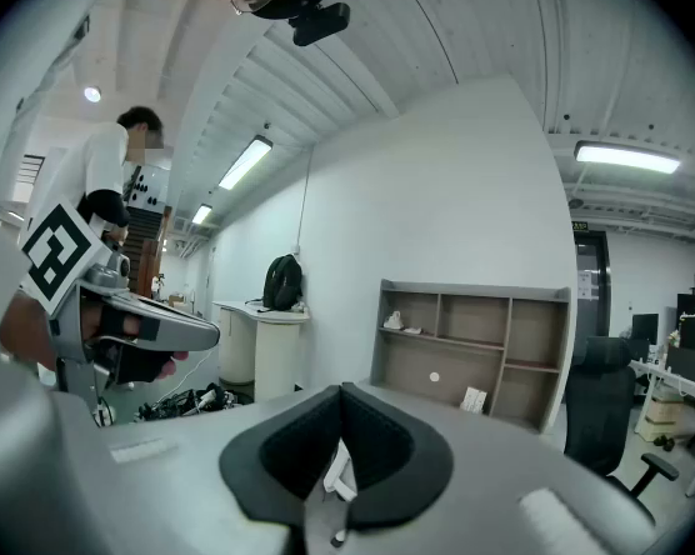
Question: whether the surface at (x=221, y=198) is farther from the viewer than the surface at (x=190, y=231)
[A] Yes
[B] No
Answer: [B] No

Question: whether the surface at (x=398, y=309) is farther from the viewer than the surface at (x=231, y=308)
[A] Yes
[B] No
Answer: [B] No

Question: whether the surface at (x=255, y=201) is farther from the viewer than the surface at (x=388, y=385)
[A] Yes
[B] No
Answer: [A] Yes

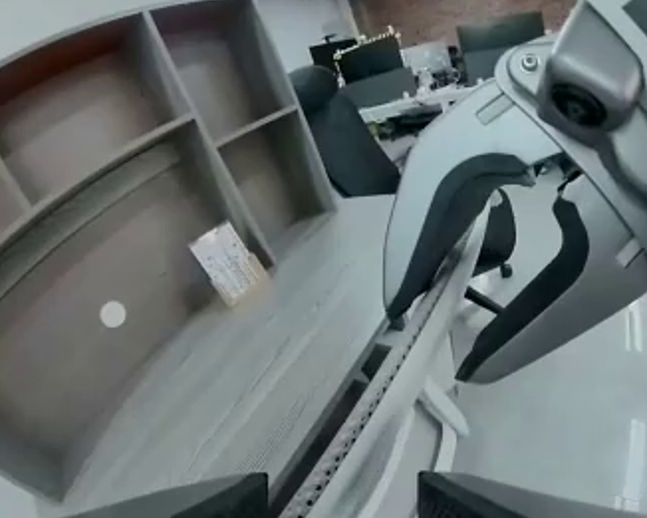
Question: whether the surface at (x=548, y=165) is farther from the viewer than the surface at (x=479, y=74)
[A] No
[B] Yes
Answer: [A] No

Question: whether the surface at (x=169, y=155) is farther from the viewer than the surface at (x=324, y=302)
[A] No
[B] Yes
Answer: [B] Yes

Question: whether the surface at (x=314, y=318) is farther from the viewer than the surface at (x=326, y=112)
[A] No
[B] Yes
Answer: [A] No

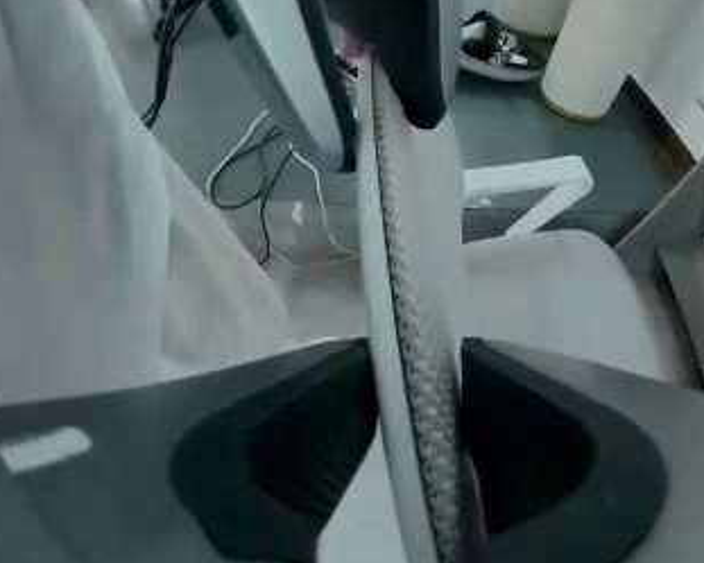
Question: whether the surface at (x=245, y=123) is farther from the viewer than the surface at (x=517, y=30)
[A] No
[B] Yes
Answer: [A] No

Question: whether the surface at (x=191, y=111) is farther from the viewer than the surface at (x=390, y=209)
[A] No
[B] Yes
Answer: [B] Yes

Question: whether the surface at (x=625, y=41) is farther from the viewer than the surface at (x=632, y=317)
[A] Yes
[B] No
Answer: [A] Yes

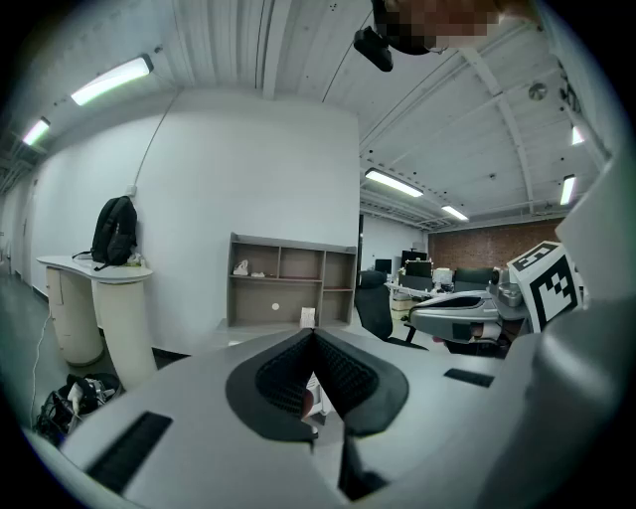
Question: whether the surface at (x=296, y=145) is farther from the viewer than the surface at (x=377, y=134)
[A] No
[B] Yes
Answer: [A] No

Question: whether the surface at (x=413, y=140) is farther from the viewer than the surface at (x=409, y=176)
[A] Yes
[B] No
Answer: [B] No

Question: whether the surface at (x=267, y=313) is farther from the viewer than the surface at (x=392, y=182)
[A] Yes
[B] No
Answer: [B] No

